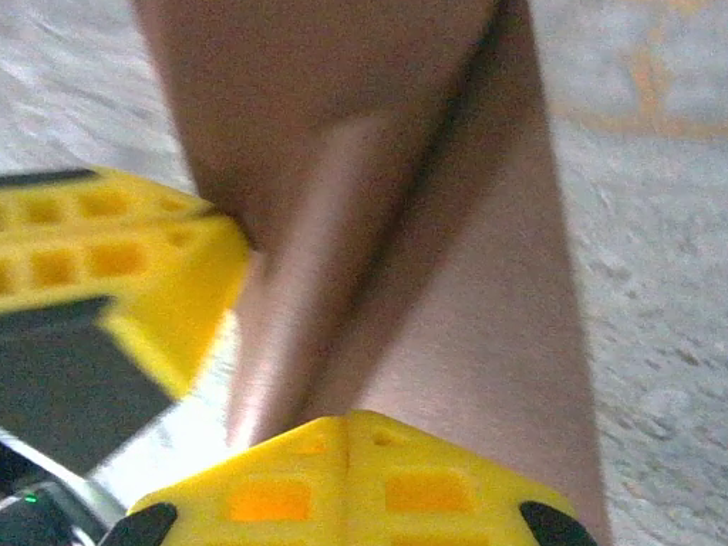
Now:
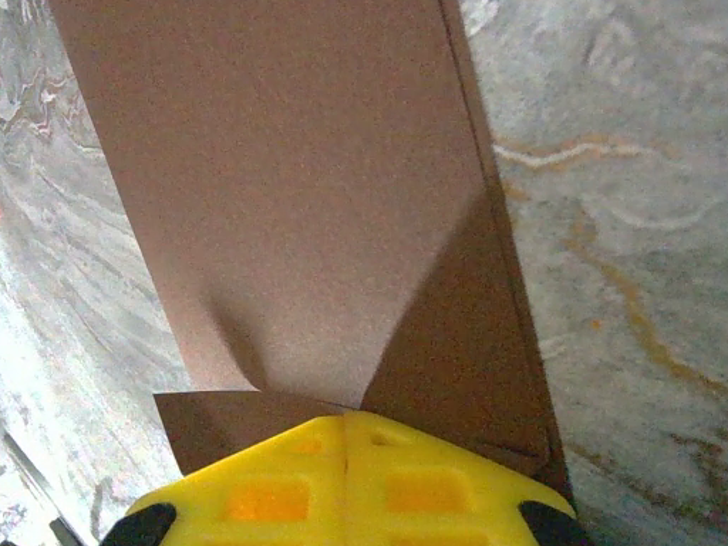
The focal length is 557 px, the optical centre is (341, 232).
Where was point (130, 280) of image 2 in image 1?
[129, 109]
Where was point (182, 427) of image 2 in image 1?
hidden
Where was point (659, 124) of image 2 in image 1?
out of view
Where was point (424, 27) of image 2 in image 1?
out of view
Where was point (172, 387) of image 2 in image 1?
hidden
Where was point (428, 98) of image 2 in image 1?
out of view
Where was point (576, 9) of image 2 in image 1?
out of view
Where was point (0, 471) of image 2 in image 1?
out of view
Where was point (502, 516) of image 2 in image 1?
on the gripper
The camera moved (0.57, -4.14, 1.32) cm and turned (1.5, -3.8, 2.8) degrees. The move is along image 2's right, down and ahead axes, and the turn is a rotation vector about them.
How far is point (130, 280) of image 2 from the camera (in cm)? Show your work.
Match in image 1: (129, 109)
Lens distortion: small
With the camera's turn undone = (129, 109) rotated by (-1.5, 3.8, -2.8) degrees = (166, 136)
Disparity in y = 136 − 280 = -144 px
Pixels from centre = 136 − 232 = -96 px
Depth = (focal length × move down − pixels from centre × move ahead) / disparity = (557 × (-4.14) − (-96) × 1.32) / (-144) = (-2305.98 − (-126.72)) / (-144) = -2179.26 / (-144) = 15.1 cm
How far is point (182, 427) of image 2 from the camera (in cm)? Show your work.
Match in image 1: hidden, so can't triangulate
Depth by eye ≈ 13.8 cm
